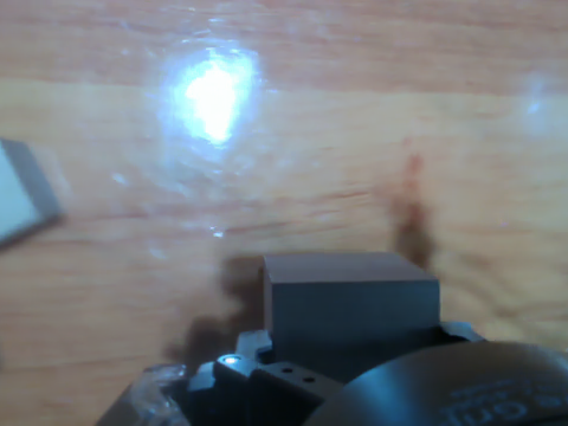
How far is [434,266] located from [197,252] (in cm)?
16.2

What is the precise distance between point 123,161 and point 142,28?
8.5 centimetres

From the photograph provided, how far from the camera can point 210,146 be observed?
1.142 ft

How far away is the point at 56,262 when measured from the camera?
13.44 inches

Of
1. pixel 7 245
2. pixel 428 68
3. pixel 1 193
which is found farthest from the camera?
pixel 428 68

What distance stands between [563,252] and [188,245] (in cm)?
25.8

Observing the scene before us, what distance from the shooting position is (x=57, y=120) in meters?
0.335

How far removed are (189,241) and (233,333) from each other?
0.223 feet

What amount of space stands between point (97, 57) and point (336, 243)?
196mm

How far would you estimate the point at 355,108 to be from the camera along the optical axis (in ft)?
1.174

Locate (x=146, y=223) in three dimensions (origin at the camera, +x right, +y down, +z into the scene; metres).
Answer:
(-0.090, 0.007, 0.346)

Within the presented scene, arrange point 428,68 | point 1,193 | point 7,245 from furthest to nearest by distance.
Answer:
point 428,68, point 7,245, point 1,193

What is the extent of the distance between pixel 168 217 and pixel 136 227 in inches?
0.86

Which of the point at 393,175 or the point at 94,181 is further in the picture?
the point at 393,175

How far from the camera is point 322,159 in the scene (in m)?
0.357

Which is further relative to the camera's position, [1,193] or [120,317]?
[120,317]

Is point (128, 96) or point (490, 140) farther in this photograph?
point (490, 140)

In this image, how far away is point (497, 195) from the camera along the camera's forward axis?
37.4 centimetres

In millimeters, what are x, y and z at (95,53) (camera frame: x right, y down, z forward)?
(-120, -101, 336)

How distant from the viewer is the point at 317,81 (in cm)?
35.3

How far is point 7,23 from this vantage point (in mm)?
328

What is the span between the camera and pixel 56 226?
0.340 meters

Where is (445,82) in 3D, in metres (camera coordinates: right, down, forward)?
(0.107, -0.087, 0.364)
